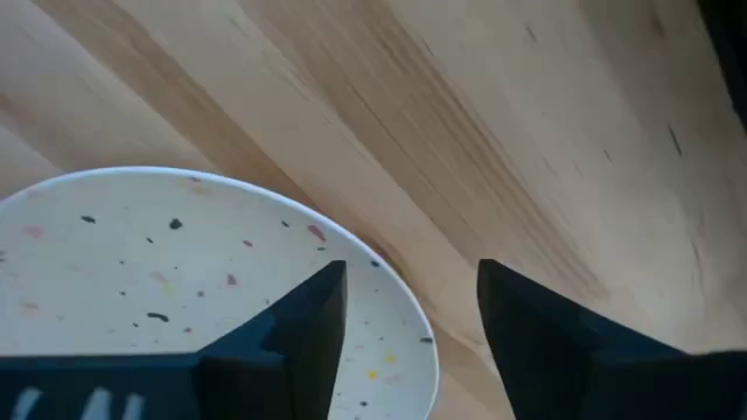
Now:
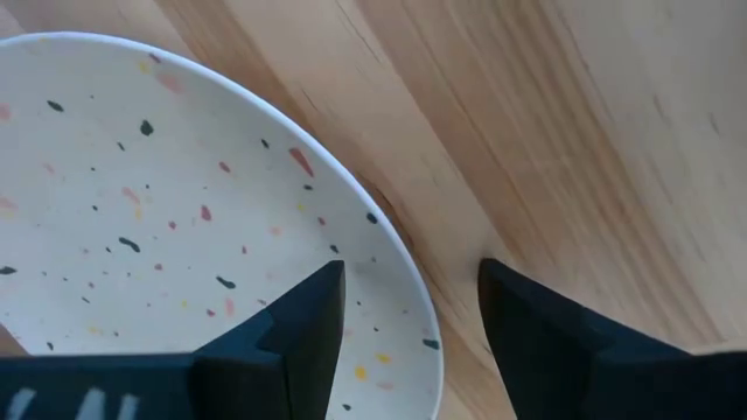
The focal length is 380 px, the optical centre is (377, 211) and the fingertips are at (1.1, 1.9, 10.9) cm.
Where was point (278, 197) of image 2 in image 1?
[295, 259]
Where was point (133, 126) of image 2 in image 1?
[163, 224]
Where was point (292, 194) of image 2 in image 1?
[307, 255]
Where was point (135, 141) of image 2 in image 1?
[165, 235]
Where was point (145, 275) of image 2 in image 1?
[174, 340]
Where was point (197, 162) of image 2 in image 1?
[223, 243]
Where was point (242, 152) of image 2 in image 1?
[263, 231]
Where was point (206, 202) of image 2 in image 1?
[231, 271]
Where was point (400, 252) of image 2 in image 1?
[397, 282]
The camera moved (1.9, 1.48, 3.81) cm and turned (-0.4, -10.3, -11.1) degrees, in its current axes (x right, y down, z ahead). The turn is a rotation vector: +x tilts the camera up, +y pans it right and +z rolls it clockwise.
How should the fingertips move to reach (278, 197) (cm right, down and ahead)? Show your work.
In image 1: (295, 259)
Lens distortion: small
With the camera's turn undone = (295, 259) rotated by (0.4, 10.3, 11.1) degrees = (357, 245)
Parallax in x = 357 − 278 = 79 px
Pixels from centre = 357 − 377 = -20 px
Depth = (focal length × move right − pixels from centre × move ahead) / parallax = (380 × 1.9 − (-20) × 3.81) / 79 = (722 − (-76.2)) / 79 = 798.2 / 79 = 10.1 cm
Right of the camera = (x − centre x) × depth / focal length = (278 − 377) × 10.1 / 380 = -2.6 cm
Down from the camera = (y − centre y) × depth / focal length = (197 − 211) × 10.1 / 380 = -0.4 cm
Offset = (right, down, depth) − fingertips = (-2.6, -0.4, 10.1) − (1.1, 1.9, 10.9) = (-3.7, -2.3, -0.8) cm
Is that point where the fingertips would close? no
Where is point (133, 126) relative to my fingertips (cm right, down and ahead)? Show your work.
In image 1: (163, 224)
Lens distortion: small
With the camera's turn undone = (163, 224) rotated by (0.4, 10.3, 11.1) degrees = (247, 189)
Parallax in x = 247 − 133 = 114 px
Pixels from centre = 247 − 377 = -130 px
Depth = (focal length × move right − pixels from centre × move ahead) / parallax = (380 × 1.9 − (-130) × 3.81) / 114 = (722 − (-495.3)) / 114 = 1217.3 / 114 = 10.7 cm
Right of the camera = (x − centre x) × depth / focal length = (133 − 377) × 10.7 / 380 = -6.9 cm
Down from the camera = (y − centre y) × depth / focal length = (126 − 211) × 10.7 / 380 = -2.4 cm
Offset = (right, down, depth) − fingertips = (-6.9, -2.4, 10.7) − (1.1, 1.9, 10.9) = (-8.0, -4.3, -0.2) cm
Is that point where the fingertips would close? no
